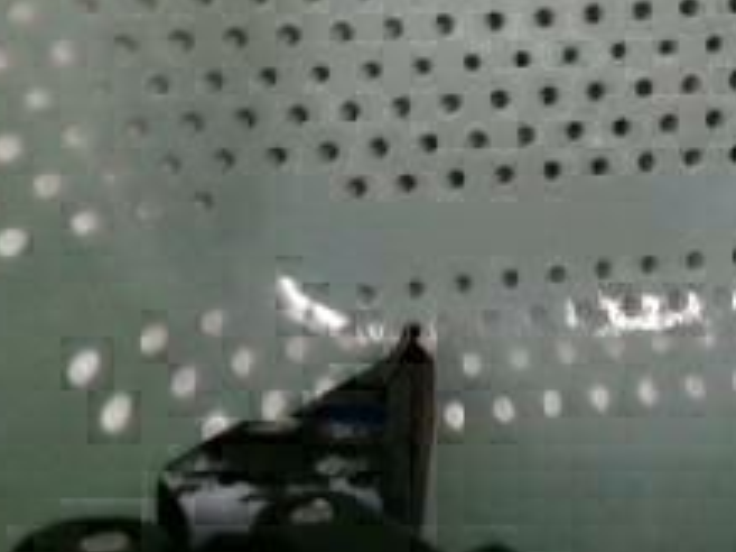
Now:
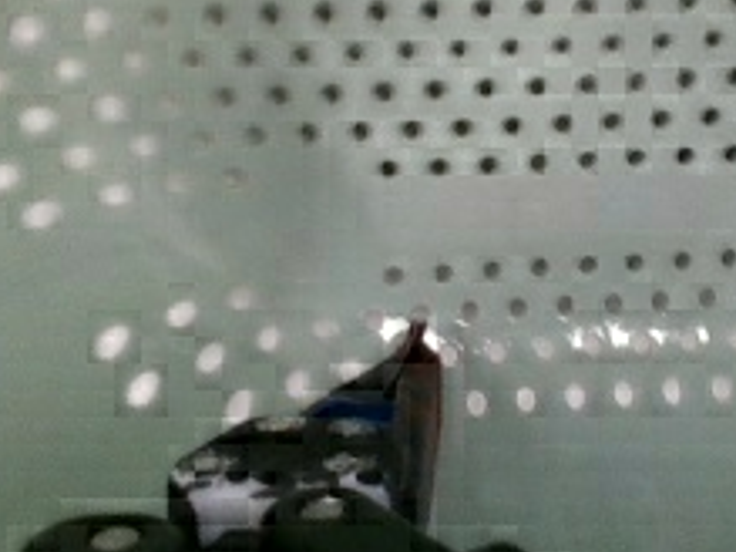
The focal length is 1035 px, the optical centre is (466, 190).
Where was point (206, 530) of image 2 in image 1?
on the gripper
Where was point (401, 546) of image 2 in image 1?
on the gripper
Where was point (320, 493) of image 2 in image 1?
on the gripper
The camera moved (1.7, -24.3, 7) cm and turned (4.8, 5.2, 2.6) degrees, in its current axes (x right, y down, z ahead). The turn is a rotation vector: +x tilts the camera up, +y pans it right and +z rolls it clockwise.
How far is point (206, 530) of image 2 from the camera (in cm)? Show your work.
Match in image 1: it moves with the camera, so can't triangulate
Estimated depth ≈ 10.6 cm
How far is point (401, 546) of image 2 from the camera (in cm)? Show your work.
Match in image 1: it moves with the camera, so can't triangulate
Estimated depth ≈ 9.8 cm
